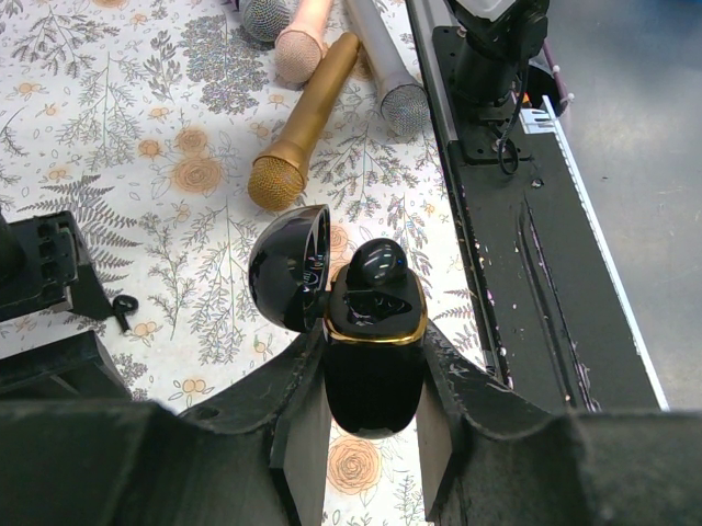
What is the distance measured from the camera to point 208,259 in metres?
0.408

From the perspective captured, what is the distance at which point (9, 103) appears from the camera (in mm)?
473

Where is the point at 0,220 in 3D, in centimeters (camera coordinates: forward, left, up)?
(25.6, 18.3, 2.2)

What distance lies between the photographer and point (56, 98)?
0.481m

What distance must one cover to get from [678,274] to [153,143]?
513mm

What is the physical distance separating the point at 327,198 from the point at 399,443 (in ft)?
1.341

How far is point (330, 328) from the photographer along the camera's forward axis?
108 millimetres

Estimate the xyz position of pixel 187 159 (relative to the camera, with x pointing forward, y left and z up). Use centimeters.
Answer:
(45.4, 15.4, 9.8)

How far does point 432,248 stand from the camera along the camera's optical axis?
0.424m

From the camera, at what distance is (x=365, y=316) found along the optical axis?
0.361 feet

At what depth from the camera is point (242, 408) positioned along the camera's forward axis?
68 mm

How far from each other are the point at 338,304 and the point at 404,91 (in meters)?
0.384

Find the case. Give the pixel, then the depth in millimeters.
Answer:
(374, 330), 107 millimeters

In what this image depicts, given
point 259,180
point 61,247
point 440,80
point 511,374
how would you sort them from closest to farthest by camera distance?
point 61,247
point 511,374
point 259,180
point 440,80

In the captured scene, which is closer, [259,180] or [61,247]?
[61,247]

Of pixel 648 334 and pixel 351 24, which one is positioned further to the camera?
pixel 351 24

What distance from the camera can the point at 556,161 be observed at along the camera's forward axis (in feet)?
1.548

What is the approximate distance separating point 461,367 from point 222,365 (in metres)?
0.304
